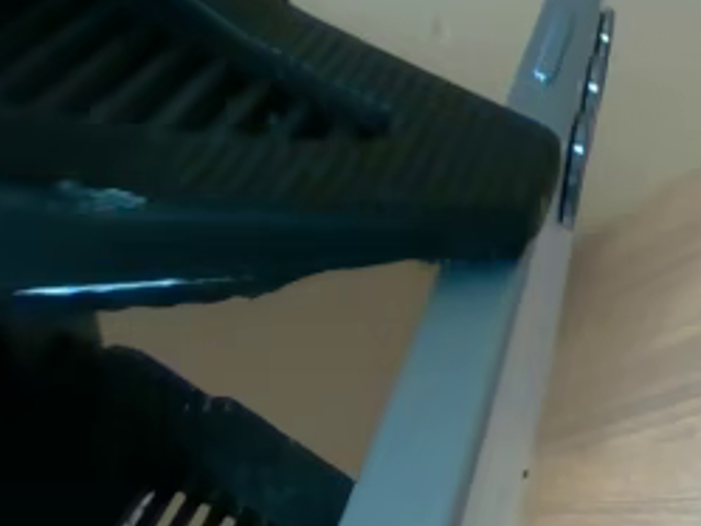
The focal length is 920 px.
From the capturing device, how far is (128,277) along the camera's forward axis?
0.242 ft

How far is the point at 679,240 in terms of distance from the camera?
0.687 m

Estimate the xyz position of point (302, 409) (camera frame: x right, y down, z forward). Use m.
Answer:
(-0.038, 0.129, 0.828)

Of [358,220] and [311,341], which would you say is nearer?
[358,220]

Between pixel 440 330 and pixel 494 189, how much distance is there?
1.3 centimetres

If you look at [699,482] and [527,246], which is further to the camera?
[699,482]

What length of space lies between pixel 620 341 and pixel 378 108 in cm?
62.5

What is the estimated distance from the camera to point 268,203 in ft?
0.237

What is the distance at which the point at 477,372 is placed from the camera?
0.236 feet

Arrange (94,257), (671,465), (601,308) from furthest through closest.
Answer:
(601,308) > (671,465) > (94,257)

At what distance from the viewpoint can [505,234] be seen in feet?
0.252

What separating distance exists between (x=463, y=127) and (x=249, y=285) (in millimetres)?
24

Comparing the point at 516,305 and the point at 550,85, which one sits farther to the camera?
the point at 550,85

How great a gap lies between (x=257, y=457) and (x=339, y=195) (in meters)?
0.081

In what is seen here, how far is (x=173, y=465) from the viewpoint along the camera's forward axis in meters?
0.148

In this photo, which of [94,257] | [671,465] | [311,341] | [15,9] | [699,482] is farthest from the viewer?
[311,341]

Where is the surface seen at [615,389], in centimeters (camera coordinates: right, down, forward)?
(18.8, 9.0, 62.8)

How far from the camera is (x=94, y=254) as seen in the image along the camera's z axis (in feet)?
0.238

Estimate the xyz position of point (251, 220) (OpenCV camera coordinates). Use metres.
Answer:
(-0.007, -0.003, 0.072)

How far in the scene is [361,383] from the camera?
33.30 inches

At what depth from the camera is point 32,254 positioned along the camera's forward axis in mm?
73

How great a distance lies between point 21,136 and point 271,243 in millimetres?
19

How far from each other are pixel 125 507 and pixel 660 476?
42.8 centimetres
